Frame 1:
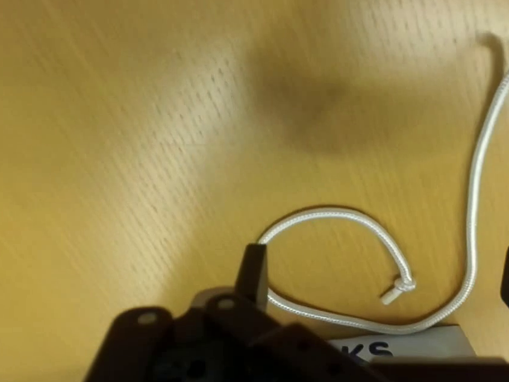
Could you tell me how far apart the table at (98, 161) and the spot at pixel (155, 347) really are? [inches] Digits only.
7
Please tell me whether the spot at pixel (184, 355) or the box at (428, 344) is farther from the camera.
box at (428, 344)
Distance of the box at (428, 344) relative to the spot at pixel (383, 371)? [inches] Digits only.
9
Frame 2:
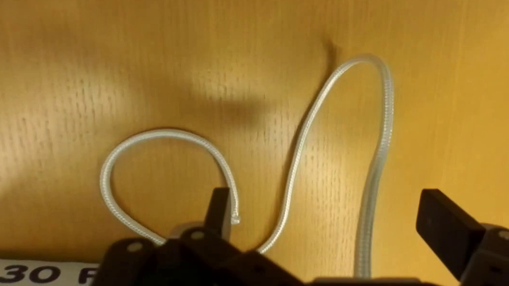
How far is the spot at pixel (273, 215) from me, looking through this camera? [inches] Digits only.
11
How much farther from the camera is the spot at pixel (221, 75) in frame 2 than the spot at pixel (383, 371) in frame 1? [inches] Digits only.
6
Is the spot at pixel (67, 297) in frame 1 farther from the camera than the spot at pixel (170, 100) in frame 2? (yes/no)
yes
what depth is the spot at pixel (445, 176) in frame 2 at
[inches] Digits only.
12
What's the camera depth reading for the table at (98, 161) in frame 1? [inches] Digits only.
10
